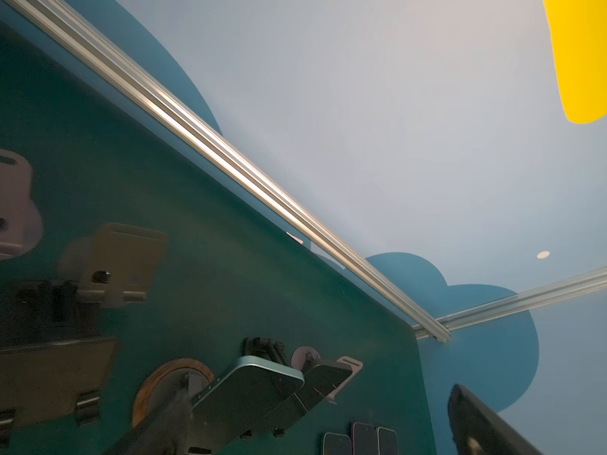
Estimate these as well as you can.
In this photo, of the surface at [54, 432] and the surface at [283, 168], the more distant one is the surface at [283, 168].
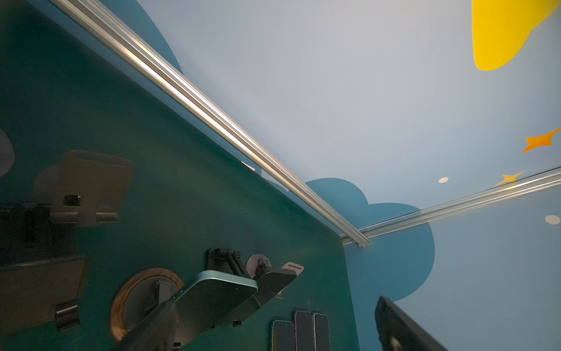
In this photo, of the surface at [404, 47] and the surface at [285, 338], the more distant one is the surface at [285, 338].
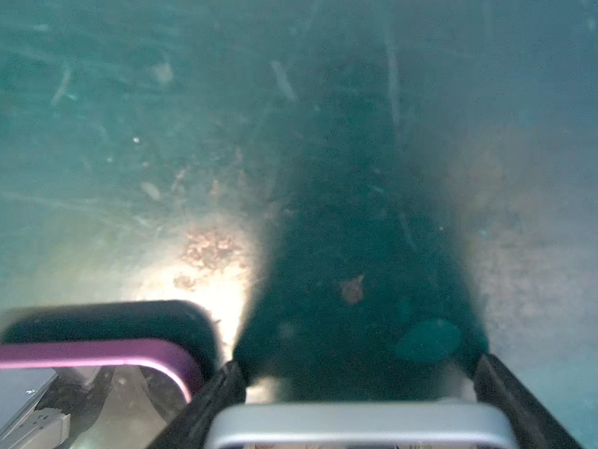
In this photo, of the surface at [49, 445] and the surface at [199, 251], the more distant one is the surface at [49, 445].
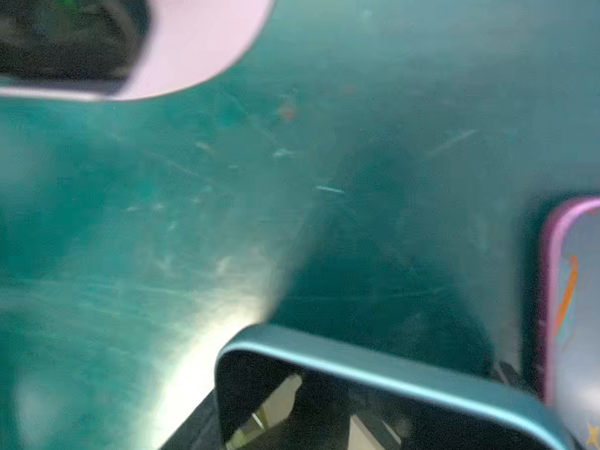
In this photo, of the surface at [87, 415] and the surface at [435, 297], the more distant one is the surface at [87, 415].
